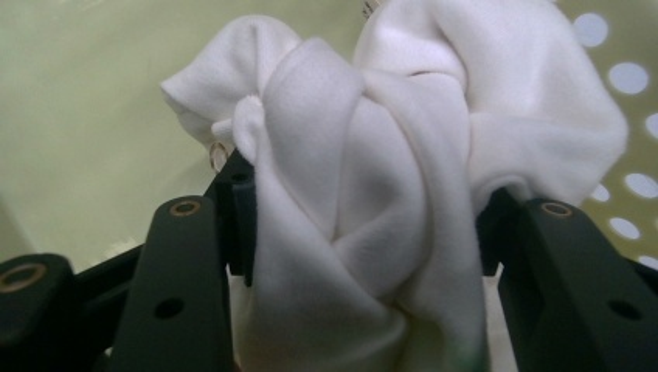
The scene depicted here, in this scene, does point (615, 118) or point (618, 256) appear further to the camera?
point (615, 118)

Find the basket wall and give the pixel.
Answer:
(93, 99)

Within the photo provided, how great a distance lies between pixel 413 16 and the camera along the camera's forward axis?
9.3cm

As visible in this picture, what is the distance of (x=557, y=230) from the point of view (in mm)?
71

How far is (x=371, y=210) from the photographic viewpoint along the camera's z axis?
0.252ft

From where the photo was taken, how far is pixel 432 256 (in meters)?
0.075

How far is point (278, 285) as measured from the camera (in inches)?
3.07

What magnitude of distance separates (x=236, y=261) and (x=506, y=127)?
7.7 centimetres

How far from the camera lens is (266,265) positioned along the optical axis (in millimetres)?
79

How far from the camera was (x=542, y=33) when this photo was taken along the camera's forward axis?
3.49 inches

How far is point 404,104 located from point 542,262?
4.3 cm

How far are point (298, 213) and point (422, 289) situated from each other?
0.109 feet

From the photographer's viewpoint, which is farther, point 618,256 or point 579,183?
point 579,183

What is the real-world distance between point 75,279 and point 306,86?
61 millimetres

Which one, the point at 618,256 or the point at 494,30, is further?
the point at 494,30

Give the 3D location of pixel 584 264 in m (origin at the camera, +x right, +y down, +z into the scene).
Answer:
(0.048, 0.015, 0.062)

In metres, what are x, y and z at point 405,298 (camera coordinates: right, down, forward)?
(0.018, 0.027, 0.079)

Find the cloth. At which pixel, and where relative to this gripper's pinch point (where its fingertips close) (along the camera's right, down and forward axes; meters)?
(388, 192), offset (0.008, 0.006, -0.034)

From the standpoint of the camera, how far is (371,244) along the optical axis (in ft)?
0.245
